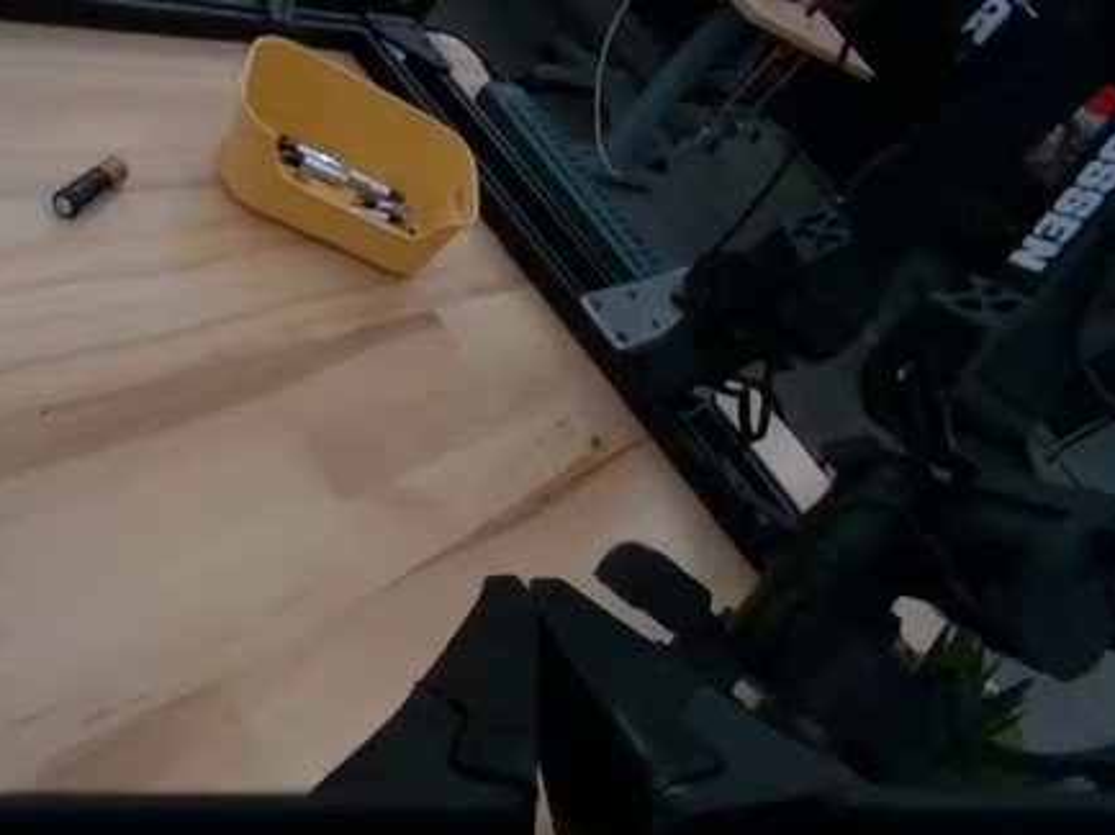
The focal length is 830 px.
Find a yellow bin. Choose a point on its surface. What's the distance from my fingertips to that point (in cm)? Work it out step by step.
Where the fingertips would meet: at (529, 615), depth ~ 11.0 cm
Yellow bin: at (312, 101), depth ~ 52.4 cm
Ahead = object depth - fingertip depth = 52.4 - 11.0 = 41.4 cm
Right of the fingertips ~ -9.9 cm
Down from the fingertips ~ -25.2 cm
Total distance = sqrt(ahead**2 + right**2 + down**2) = sqrt(41.4**2 + (-9.9)**2 + (-25.2)**2) = 49.5 cm
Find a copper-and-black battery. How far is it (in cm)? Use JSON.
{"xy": [106, 175], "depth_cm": 42.9}
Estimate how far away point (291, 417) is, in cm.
42.3
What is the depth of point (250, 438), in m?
0.402
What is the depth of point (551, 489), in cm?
50.1
